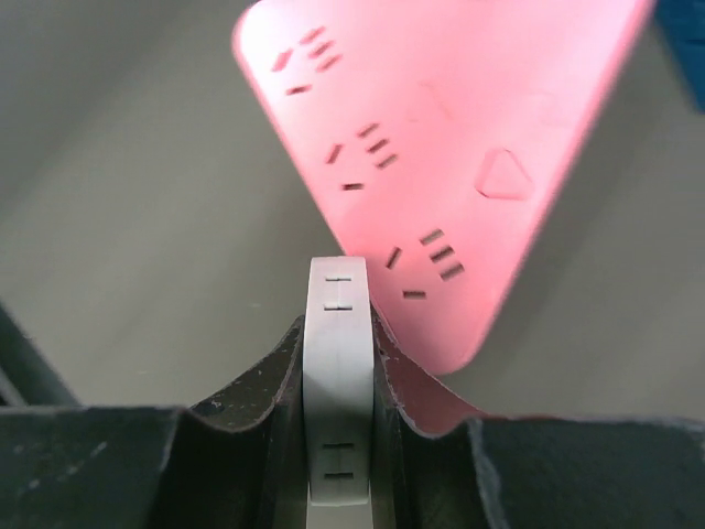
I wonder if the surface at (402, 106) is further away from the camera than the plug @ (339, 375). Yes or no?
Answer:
yes
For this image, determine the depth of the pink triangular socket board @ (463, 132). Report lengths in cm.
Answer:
13.3cm
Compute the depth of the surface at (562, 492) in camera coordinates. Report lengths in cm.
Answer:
3.1cm
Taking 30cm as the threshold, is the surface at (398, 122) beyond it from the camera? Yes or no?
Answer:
no
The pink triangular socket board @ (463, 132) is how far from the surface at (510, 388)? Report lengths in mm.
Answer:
94mm
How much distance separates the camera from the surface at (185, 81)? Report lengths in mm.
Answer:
202mm
